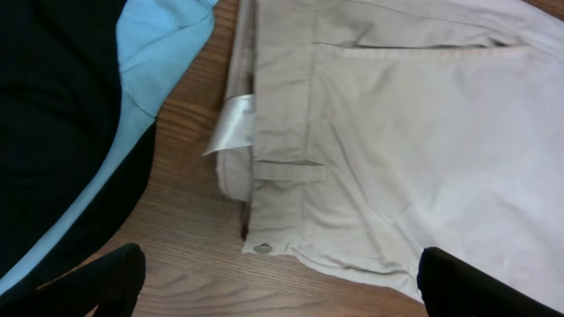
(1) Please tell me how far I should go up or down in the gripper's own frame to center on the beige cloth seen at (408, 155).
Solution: 1.8 inches down.
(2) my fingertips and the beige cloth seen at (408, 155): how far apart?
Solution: Approx. 8.6 inches.
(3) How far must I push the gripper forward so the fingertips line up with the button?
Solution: Approx. 5.4 inches.
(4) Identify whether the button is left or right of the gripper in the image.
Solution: Left.
